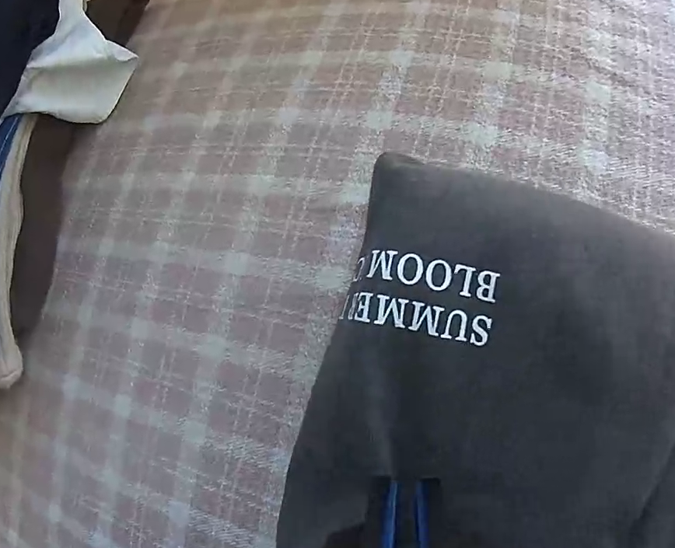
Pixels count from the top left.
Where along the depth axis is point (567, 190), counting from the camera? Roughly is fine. Roughly 17 centimetres from the viewpoint.
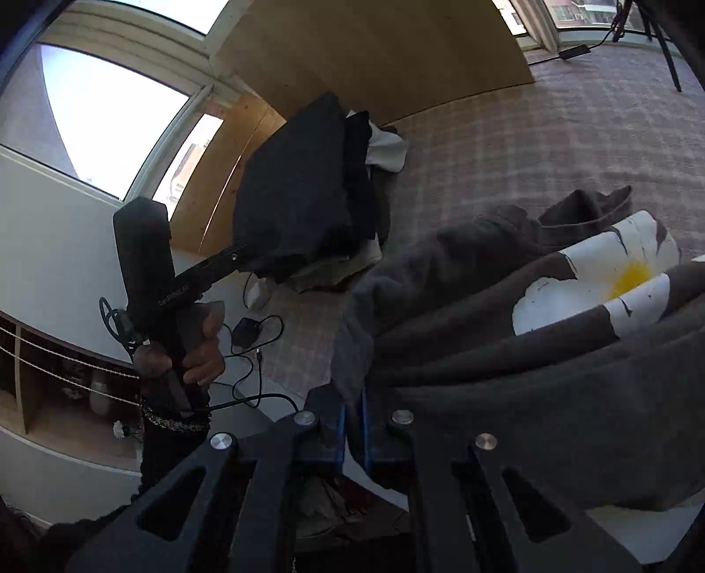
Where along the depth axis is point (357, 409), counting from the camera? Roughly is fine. Roughly 9 centimetres from the viewpoint.
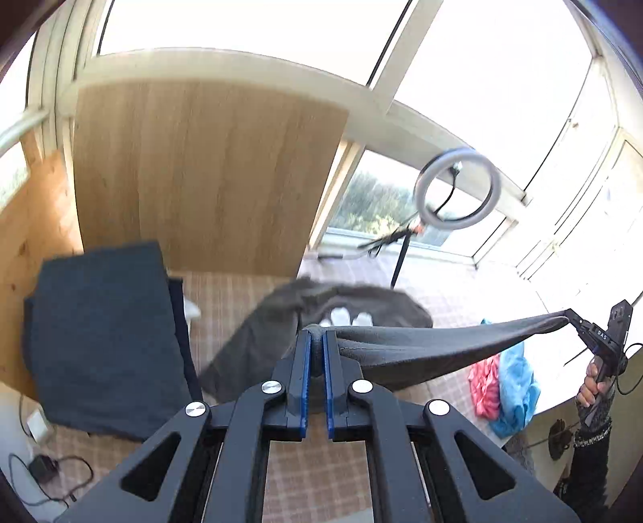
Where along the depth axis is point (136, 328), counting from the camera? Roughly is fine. Roughly 23 centimetres from the viewpoint.
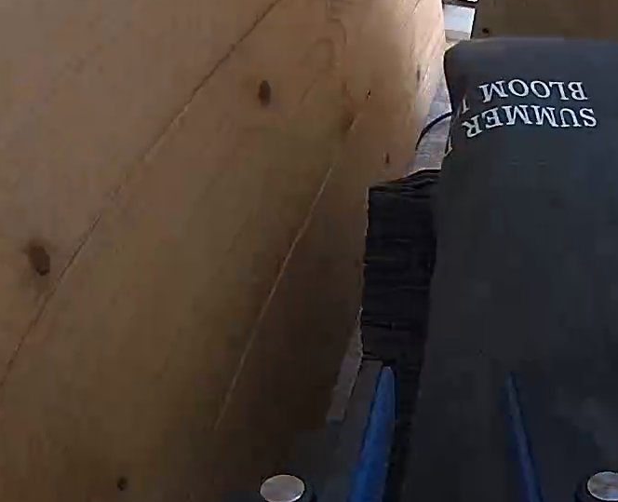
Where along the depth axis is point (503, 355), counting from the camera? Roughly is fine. Roughly 14 centimetres from the viewpoint.
